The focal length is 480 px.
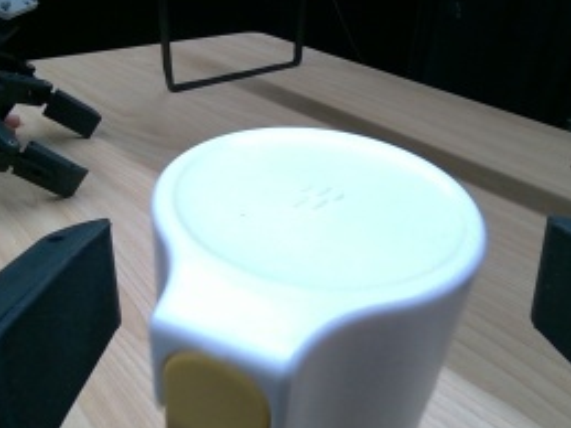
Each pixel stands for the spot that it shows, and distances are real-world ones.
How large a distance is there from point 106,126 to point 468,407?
40.7 centimetres

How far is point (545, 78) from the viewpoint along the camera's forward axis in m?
2.027

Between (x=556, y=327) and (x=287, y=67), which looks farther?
(x=287, y=67)

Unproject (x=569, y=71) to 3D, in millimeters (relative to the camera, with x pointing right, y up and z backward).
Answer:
(1223, 612, -2047)

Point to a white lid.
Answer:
(316, 228)

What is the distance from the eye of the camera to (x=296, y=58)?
73.3 cm

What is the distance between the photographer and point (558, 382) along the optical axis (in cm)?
26.5

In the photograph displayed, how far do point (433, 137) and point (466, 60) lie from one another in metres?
1.446

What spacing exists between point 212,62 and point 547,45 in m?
1.775

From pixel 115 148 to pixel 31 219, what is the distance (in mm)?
123

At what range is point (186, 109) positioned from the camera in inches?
21.23

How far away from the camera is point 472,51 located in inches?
70.10

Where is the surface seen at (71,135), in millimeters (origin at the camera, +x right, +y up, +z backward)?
(-207, 76, -459)

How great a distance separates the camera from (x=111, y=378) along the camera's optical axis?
0.242 m

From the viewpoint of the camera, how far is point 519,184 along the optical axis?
462 millimetres

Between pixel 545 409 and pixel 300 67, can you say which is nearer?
pixel 545 409

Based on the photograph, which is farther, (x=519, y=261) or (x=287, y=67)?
(x=287, y=67)

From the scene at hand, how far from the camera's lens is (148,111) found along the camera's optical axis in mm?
524
